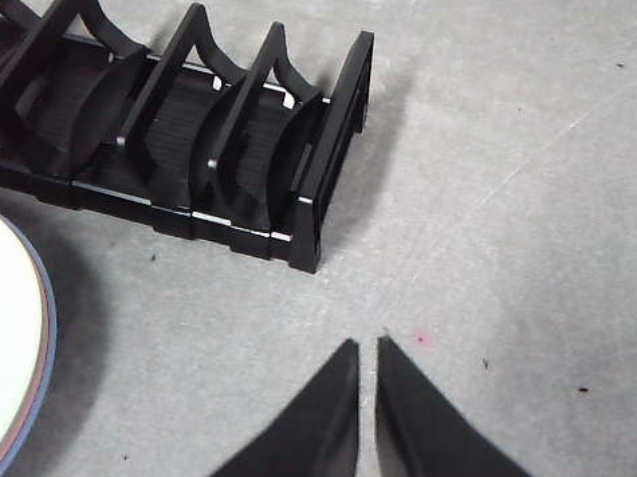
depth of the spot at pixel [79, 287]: 35.0 centimetres
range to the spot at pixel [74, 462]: 30.8 centimetres
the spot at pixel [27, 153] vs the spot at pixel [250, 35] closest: The spot at pixel [27, 153]
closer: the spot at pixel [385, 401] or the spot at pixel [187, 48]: The spot at pixel [385, 401]
